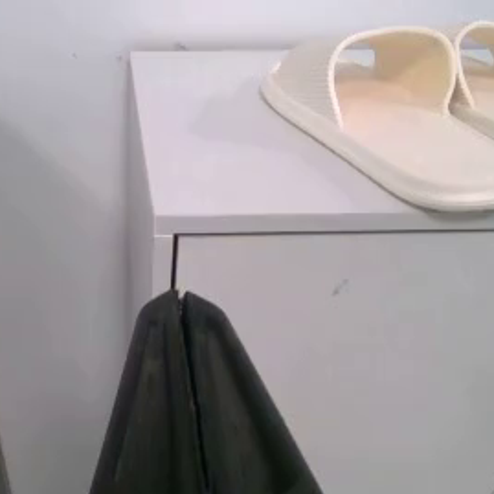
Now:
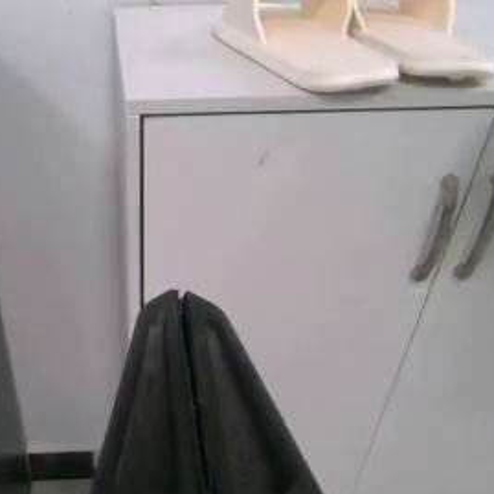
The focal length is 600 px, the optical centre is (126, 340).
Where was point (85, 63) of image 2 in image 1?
[95, 114]
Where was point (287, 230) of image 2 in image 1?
[360, 372]
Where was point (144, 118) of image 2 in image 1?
[178, 237]
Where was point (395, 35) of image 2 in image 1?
out of view
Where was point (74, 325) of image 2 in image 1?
[75, 403]
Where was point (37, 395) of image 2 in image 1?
[32, 473]
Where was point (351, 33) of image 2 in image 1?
[456, 112]
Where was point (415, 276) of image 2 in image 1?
out of view
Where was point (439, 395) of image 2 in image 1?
out of view
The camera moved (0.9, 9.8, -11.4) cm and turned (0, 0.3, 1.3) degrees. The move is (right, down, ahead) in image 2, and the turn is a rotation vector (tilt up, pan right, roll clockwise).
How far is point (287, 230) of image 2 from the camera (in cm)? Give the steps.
In image 1: (360, 372)
Lens distortion: small
Corrected for the turn = (360, 372) rotated by (0, -0.3, -1.3) degrees = (357, 367)
Parallax in y = 367 - 230 = 137 px
Pixels from centre = 367 - 340 = 27 px
Depth = (focal length × move down - pixels from centre × move ahead) / parallax = (600 × 9.8 - 27 × (-11.4)) / 137 = (5880 - (-307.8)) / 137 = 6187.8 / 137 = 45.2 cm
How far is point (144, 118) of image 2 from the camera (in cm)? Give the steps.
In image 1: (178, 237)
Lens distortion: small
Corrected for the turn = (178, 237) rotated by (0, -0.3, -1.3) degrees = (172, 236)
Parallax in y = 236 - 118 = 118 px
Pixels from centre = 236 - 340 = -104 px
Depth = (focal length × move down - pixels from centre × move ahead) / parallax = (600 × 9.8 - (-104) × (-11.4)) / 118 = (5880 - 1185.6) / 118 = 4694.4 / 118 = 39.8 cm
